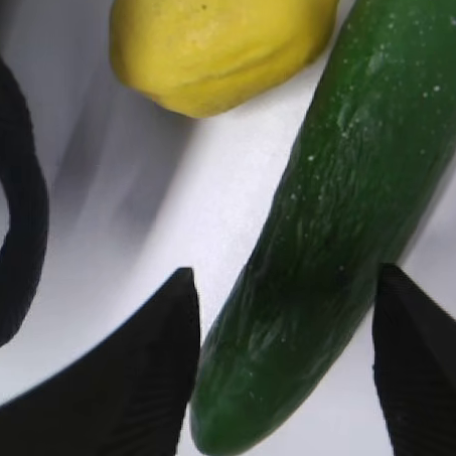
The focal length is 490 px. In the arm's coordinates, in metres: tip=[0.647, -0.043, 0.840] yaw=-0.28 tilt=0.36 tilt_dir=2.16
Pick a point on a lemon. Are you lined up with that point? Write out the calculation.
Lemon: at (202, 42)
Where the gripper would land: (298, 274)
Gap right in the picture: about -0.025 m
Gap up in the picture: about 0.062 m
Picture right, in the arm's axes = (cos(yaw), sin(yaw)) = (cos(-0.28), sin(-0.28)) = (0.961, -0.276)
Picture up, in the arm's axes = (-sin(yaw), cos(yaw)) = (0.276, 0.961)
Move = gap right * picture right + gap up * picture up = -0.025 * (0.961, -0.276) + 0.062 * (0.276, 0.961) = (-0.007, 0.066) m
New position = tip + move = (0.647, -0.043) + (-0.007, 0.066) = (0.640, 0.023) m
Length of the move = sqrt((-0.007)^2 + 0.066^2) = 0.066 m
Lined up (within 0.02 m)? 0.066 >= 0.02, so no
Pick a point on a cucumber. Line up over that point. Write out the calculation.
Cucumber: at (384, 123)
Where the gripper would land: (298, 274)
Gap right in the picture: about 0.021 m
Gap up in the picture: about 0.042 m
Picture right, in the arm's axes = (cos(yaw), sin(yaw)) = (cos(-0.28), sin(-0.28)) = (0.961, -0.276)
Picture up, in the arm's axes = (-sin(yaw), cos(yaw)) = (0.276, 0.961)
Move = gap right * picture right + gap up * picture up = 0.021 * (0.961, -0.276) + 0.042 * (0.276, 0.961) = (0.032, 0.035) m
New position = tip + move = (0.647, -0.043) + (0.032, 0.035) = (0.679, -0.008) m
Length of the move = sqrt(0.032^2 + 0.035^2) = 0.047 m
Lined up before moving (within 0.02 m)? 0.047 >= 0.02, so no
